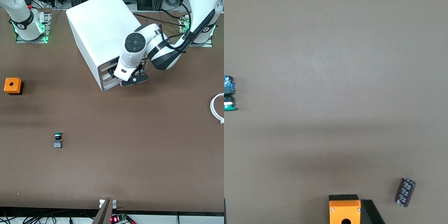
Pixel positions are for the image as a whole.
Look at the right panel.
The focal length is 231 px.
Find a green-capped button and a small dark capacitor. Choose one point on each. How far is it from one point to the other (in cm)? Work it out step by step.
Green-capped button: pixel (226, 91), depth ≈ 51.6 cm
Small dark capacitor: pixel (406, 191), depth ≈ 53.5 cm
Gap in the image plane ≈ 47.3 cm
Depth gap = 53.5 − 51.6 = 1.9 cm
Total distance = √(gap in the image plane² + depth gap²) = √(47.3² + 1.9²) = 47.3 cm
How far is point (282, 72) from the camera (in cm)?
53.5
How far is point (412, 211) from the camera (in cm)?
56.7
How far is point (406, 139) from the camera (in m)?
0.55
